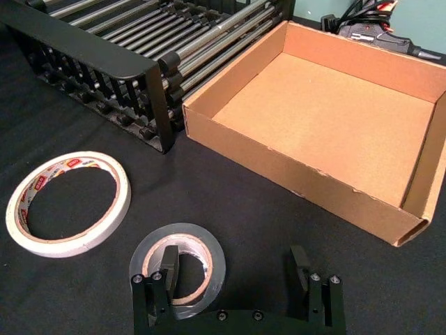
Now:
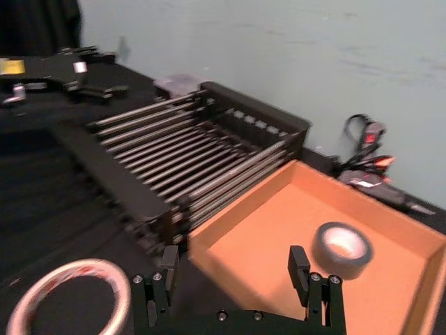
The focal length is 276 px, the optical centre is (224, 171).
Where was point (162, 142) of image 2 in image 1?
[128, 29]
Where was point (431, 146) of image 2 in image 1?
out of view
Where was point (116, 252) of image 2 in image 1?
[104, 143]
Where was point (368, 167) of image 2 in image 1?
[369, 16]
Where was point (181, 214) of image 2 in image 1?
[169, 80]
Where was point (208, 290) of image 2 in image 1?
[214, 162]
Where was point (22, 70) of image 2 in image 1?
out of view
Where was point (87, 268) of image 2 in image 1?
[75, 161]
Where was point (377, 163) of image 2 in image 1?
[379, 10]
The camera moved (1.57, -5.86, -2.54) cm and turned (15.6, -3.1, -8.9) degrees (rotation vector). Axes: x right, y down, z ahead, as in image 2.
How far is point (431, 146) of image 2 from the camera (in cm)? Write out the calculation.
Same point in image 1: out of view, so can't triangulate
Estimated depth ≈ 36.7 cm
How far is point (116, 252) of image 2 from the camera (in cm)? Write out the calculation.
Same point in image 1: (104, 143)
Lens distortion: small
With the camera's turn undone = (104, 143) rotated by (-15.6, 3.1, 8.9) degrees = (121, 201)
Shift in y = 201 − 252 = -51 px
Pixels from centre = 201 − 171 = 30 px
Depth = (focal length × move down − pixels from centre × move ahead) ÷ shift = (276 × (-5.86) − 30 × (-2.54)) ÷ (-51) = (-1617.36 − (-76.2)) ÷ (-51) = -1541.16 ÷ (-51) = 30.2 cm
